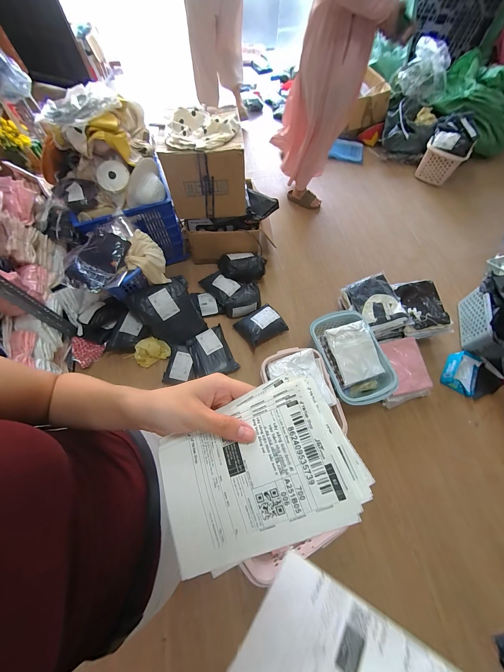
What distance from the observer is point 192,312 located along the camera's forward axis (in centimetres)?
131.3

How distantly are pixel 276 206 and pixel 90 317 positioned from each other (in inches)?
47.92

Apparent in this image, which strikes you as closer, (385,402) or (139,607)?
(139,607)

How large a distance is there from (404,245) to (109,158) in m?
1.910

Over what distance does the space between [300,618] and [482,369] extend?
1733mm

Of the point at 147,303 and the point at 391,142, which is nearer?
the point at 147,303

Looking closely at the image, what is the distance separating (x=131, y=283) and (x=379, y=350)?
1.263 metres

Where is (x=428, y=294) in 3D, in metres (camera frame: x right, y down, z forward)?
(0.975, -0.230, 1.355)

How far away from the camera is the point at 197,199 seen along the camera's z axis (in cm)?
129.6

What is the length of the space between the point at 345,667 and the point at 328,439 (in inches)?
5.92

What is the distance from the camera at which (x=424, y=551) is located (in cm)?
105.0

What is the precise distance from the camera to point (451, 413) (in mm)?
1307

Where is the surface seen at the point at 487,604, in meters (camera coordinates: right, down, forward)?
(0.941, 1.075, 0.981)

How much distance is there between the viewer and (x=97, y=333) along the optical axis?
1360mm

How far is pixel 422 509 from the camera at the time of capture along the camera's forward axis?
1.100m

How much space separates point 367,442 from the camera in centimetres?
122.6

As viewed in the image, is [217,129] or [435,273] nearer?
[217,129]

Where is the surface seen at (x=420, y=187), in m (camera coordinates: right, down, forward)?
(1.418, -1.252, 2.065)

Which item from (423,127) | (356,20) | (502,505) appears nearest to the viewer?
(356,20)

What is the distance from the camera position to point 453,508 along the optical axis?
1.098 m

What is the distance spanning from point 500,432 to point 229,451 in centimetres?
173.8

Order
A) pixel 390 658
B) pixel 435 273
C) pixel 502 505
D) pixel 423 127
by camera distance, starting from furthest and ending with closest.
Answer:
pixel 423 127, pixel 435 273, pixel 502 505, pixel 390 658

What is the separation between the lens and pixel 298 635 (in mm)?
194
